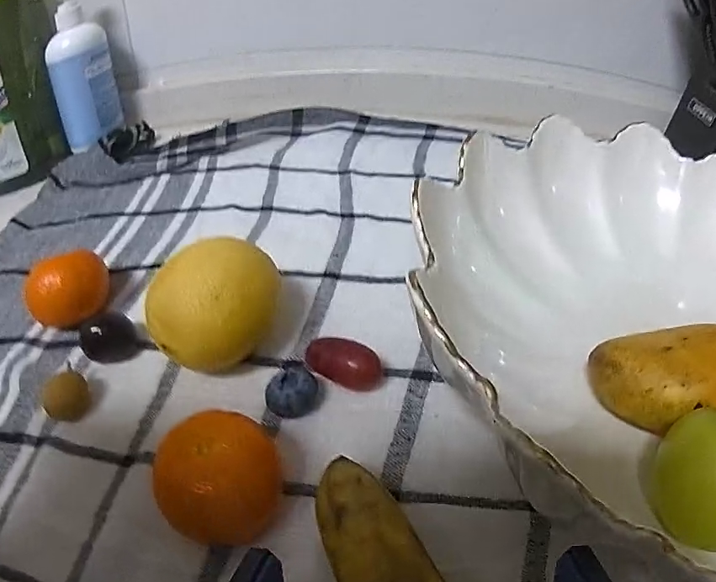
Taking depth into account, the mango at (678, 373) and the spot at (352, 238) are 191 millimeters apart.
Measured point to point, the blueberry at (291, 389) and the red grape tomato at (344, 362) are 24 millimeters apart.
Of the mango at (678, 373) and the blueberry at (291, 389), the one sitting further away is the blueberry.
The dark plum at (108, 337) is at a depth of 225 millimeters.
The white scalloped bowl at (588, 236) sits 270 millimeters from the camera.
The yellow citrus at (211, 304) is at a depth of 197 millimeters.
